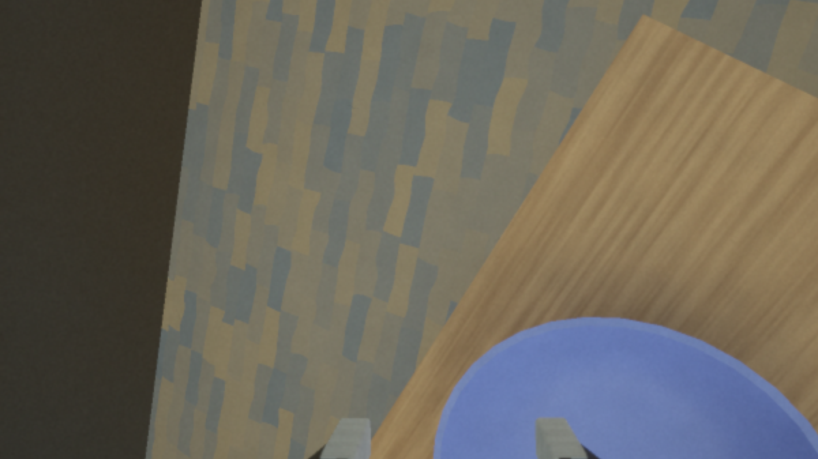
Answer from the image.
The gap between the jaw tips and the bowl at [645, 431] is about ten centimetres.
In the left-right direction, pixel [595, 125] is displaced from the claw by six centimetres to the right.
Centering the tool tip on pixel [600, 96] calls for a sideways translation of six centimetres to the right.
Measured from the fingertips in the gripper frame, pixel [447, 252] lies zero centimetres to the left, five centimetres up and eight centimetres forward.
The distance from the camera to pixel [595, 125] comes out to twenty centimetres.
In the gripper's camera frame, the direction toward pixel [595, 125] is up.
